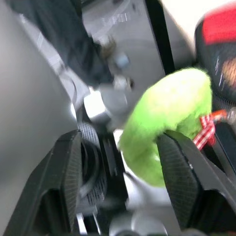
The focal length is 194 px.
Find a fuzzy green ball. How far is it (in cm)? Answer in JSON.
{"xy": [169, 123], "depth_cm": 9.5}
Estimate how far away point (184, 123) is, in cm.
10.8
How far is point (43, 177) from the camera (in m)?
0.066
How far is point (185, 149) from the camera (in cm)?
7.5
